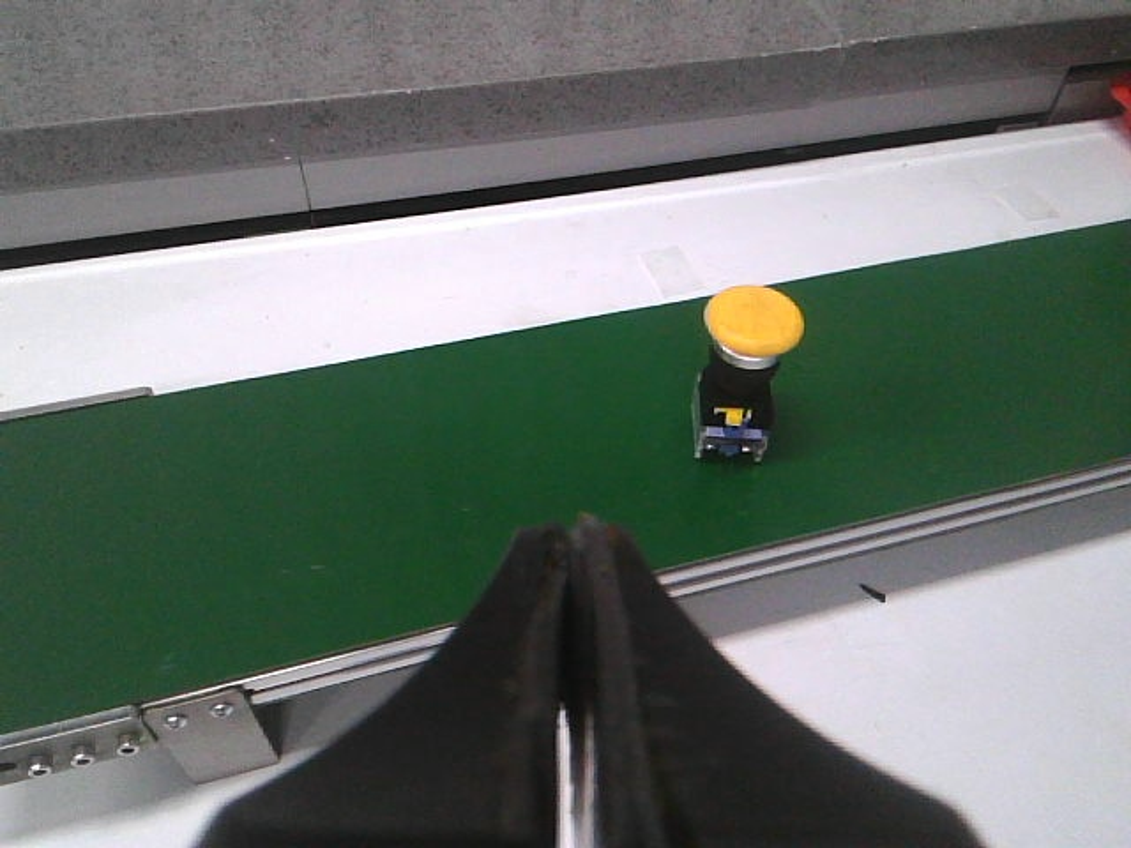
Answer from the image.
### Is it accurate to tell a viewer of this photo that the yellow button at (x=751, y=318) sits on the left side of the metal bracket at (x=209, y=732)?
No

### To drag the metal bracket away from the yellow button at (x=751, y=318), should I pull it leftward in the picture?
Yes

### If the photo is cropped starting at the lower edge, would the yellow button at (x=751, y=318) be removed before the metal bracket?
No

